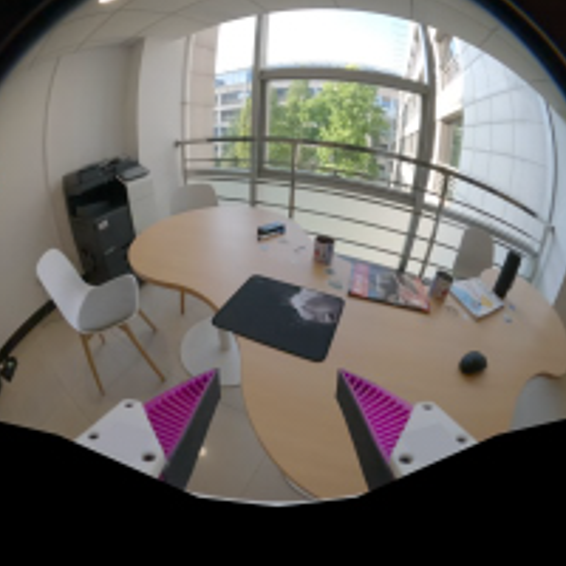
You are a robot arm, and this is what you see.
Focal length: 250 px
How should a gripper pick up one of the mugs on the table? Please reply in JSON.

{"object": "mug", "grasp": "close the fingers gently around the sides of the body", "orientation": "keep it upright", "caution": "lift slowly in case there is liquid inside"}

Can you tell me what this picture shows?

It shows a bright office room with a curved wooden table holding a dark mat, mugs and reading material, with white chairs around it, a black printer in the corner, and a large window looking out on trees and buildings.

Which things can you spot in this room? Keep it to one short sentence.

I can see a wooden table, white chairs, a black printer, a dark mat, mugs, a magazine, a railing and a large window.

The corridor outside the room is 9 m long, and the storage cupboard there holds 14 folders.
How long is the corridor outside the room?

The corridor is 9 m long.

How far is the long curved wooden table @ (397,352) from me, looking through this camera? Answer in cm. Leave out the unit.

54.6

how far between the long curved wooden table @ (397,352) and the dark mouse mat @ (267,318)
Answer in cm. Leave out the unit.

34.2

